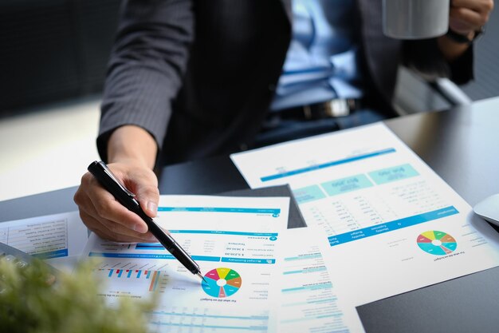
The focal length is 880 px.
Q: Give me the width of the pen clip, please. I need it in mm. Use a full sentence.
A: Side to side, the width of the pen clip is about 3 mm.
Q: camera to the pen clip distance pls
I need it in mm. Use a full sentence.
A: The depth at the pen clip is 741 mm.
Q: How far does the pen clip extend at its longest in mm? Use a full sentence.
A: At full length, the pen clip measures close to 41 mm.
